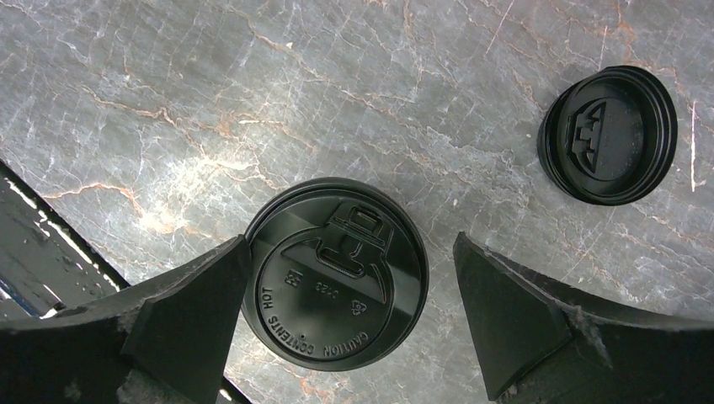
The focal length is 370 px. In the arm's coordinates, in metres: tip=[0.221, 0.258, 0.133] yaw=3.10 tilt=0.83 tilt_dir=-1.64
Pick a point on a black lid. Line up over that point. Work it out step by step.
Black lid: at (335, 298)
Going straight down, the gripper lands at: (351, 242)
Error right in the picture ≈ -0.007 m
Error up in the picture ≈ -0.023 m
Picture right, in the arm's axes = (cos(yaw), sin(yaw)) = (cos(3.10), sin(3.10)) = (-0.999, 0.042)
Picture up, in the arm's axes = (-sin(yaw), cos(yaw)) = (-0.042, -0.999)
Move = error right × picture right + error up × picture up = -0.007 × (-0.999, 0.042) + (-0.023) × (-0.042, -0.999) = (0.008, 0.023) m
Target = tip + move = (0.221, 0.258) + (0.008, 0.023) = (0.229, 0.281) m
Length of the move = √(0.008² + 0.023²) = 0.024 m
Lined up before the move (within 0.02 m)? 0.024 ≥ 0.02, so no
